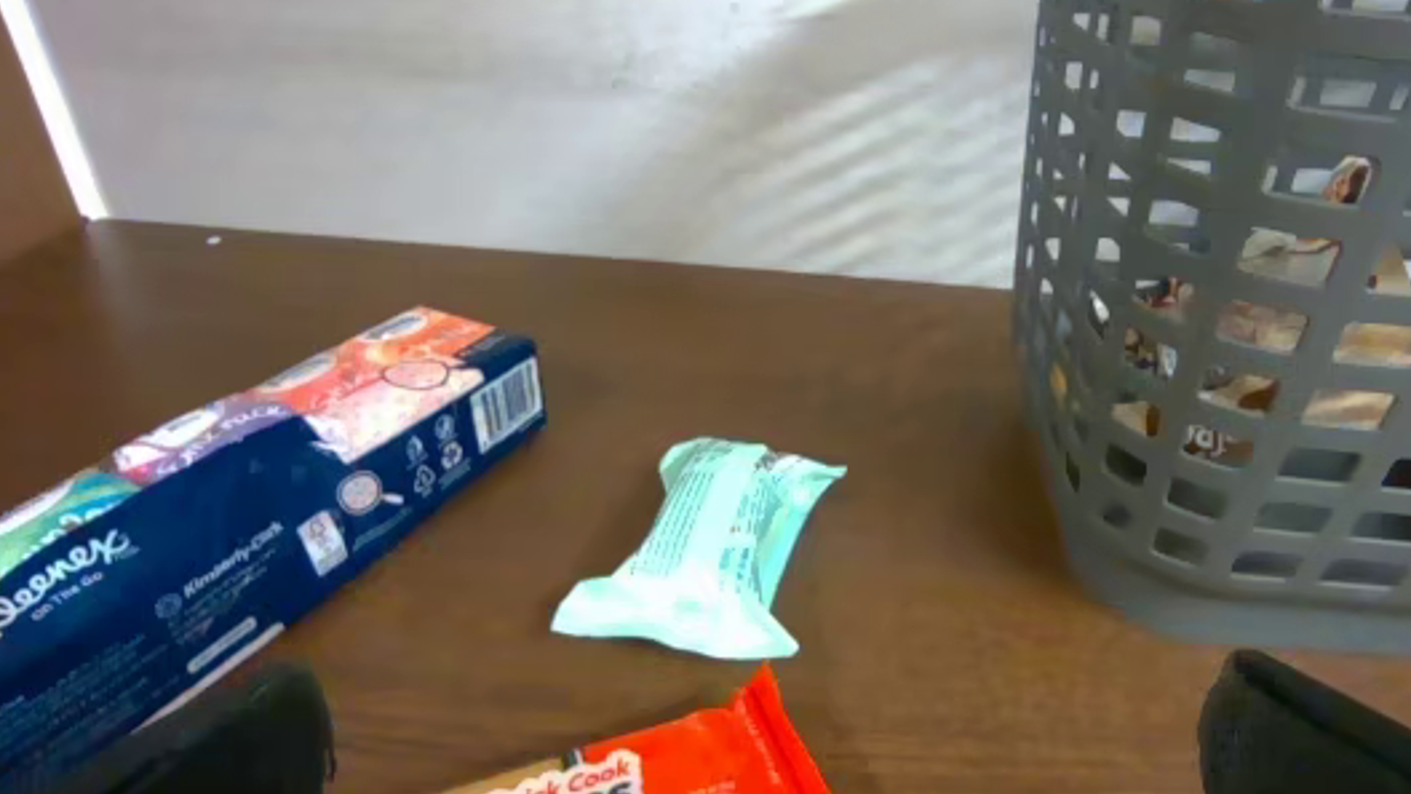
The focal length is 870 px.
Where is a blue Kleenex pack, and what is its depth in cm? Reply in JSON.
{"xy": [196, 546], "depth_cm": 28.1}
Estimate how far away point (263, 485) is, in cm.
30.2
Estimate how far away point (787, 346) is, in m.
0.522
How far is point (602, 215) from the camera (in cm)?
60.4
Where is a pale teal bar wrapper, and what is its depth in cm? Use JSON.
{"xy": [704, 546], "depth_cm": 31.2}
